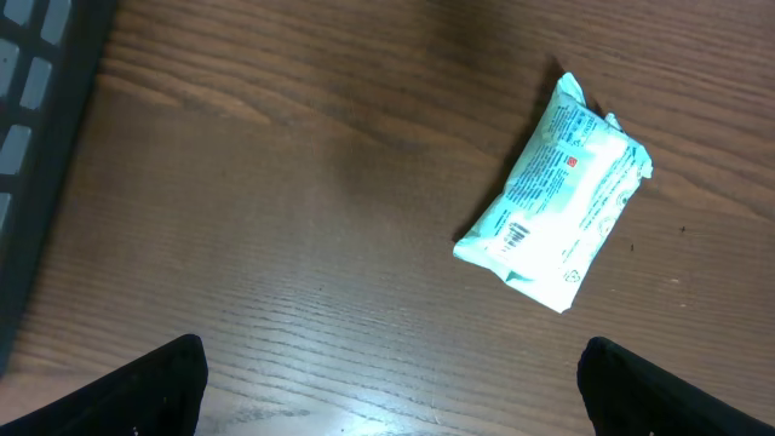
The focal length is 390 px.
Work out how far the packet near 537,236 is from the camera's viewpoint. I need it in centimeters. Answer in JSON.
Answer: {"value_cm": 23.9}
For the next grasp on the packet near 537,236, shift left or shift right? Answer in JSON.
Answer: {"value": "right"}
